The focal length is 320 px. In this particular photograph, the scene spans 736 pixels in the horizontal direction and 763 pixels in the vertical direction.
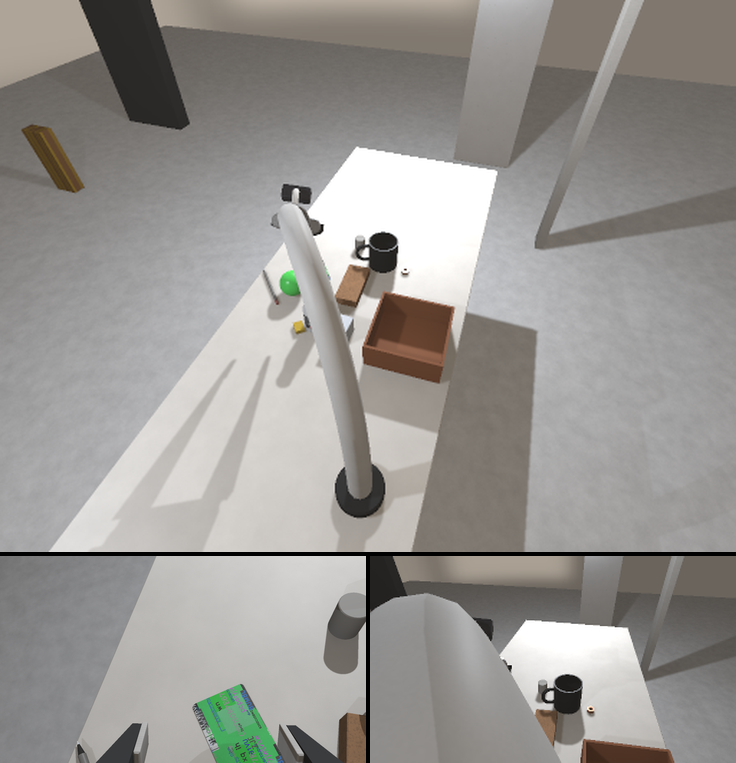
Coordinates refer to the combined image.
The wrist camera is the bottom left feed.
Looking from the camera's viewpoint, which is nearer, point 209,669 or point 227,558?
point 209,669

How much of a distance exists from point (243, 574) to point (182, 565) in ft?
0.244

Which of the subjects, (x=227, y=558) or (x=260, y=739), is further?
(x=227, y=558)

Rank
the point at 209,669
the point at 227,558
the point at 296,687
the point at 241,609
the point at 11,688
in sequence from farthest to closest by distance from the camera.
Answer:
the point at 11,688 → the point at 227,558 → the point at 241,609 → the point at 209,669 → the point at 296,687

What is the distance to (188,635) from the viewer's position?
342mm

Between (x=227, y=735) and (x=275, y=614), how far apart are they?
5.53 inches

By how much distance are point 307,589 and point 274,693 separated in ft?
0.424

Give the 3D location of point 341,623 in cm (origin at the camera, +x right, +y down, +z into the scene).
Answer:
(14.9, -3.4, 29.6)

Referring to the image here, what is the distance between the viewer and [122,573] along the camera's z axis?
1.379 metres

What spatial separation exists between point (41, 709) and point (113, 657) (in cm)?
91.8

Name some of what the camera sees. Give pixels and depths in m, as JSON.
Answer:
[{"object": "card", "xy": [236, 728], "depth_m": 0.289}, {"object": "cylinder", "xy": [348, 616], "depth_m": 0.284}]

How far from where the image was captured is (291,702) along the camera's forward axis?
0.293 m

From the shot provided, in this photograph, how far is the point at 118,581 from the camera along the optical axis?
1359 millimetres

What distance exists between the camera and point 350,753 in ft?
0.806

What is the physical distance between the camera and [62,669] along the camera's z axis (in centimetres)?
119.7

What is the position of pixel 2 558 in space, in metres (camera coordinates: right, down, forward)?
(-0.874, -0.490, 1.531)

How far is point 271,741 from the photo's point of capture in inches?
11.00

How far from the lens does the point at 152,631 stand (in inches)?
13.80
